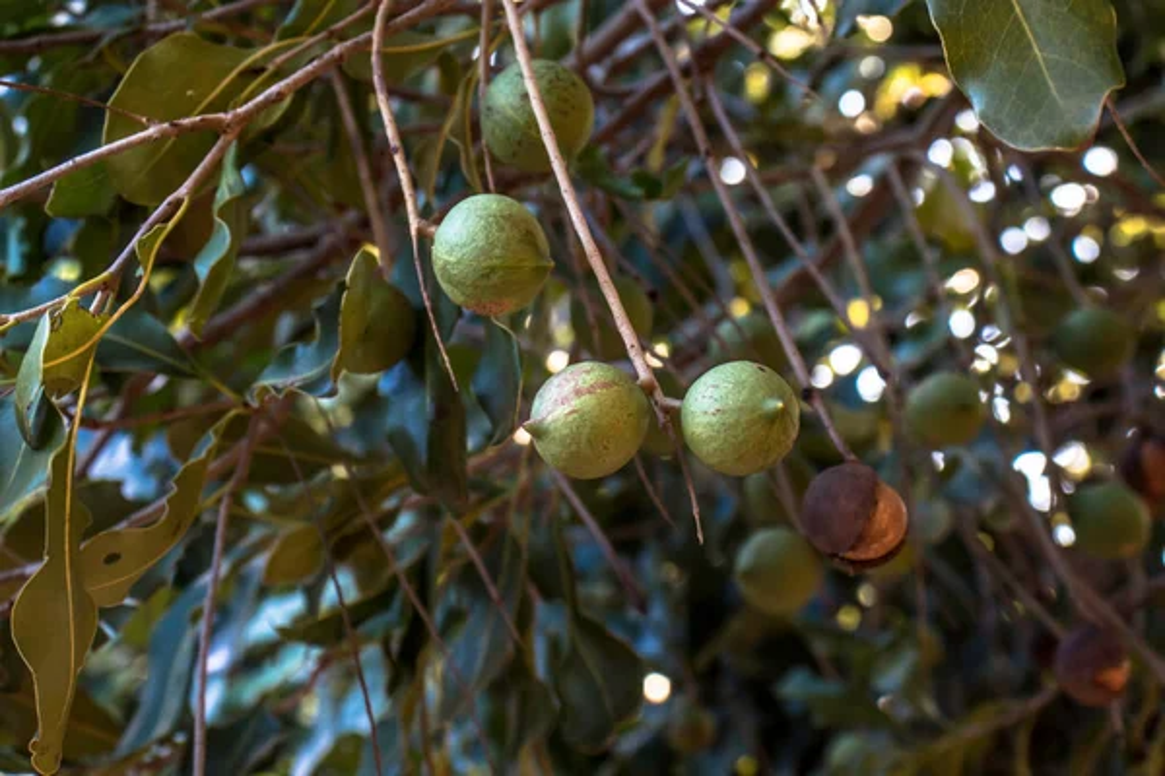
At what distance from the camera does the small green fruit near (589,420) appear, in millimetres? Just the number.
445
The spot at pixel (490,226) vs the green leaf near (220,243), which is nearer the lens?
spot at pixel (490,226)
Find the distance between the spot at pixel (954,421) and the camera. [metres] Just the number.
0.74
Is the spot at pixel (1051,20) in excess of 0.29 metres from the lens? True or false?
True.
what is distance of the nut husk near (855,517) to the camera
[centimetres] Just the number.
51
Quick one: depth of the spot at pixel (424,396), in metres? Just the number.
0.59
